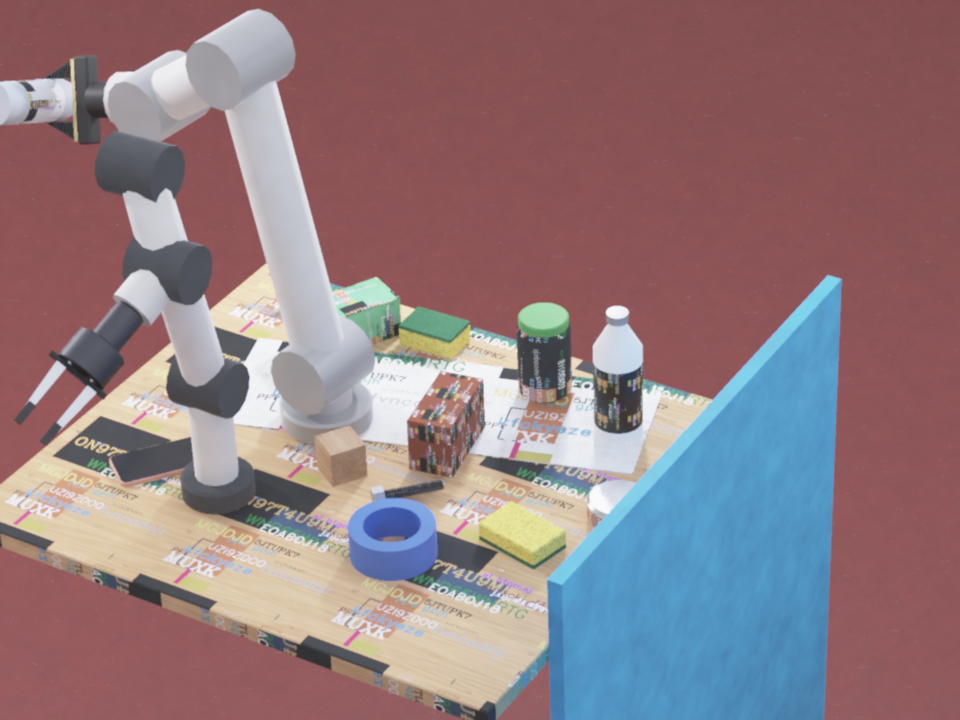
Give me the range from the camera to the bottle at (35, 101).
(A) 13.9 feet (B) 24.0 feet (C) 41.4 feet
(A)
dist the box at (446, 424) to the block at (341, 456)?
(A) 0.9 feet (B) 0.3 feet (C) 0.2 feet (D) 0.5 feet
(D)
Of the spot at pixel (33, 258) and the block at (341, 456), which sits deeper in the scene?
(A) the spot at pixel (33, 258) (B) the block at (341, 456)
(A)
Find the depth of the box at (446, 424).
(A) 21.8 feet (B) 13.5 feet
(B)
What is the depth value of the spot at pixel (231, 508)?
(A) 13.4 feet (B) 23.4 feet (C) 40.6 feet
(A)
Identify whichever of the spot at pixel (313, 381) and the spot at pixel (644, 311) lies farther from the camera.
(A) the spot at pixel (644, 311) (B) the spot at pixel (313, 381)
(A)
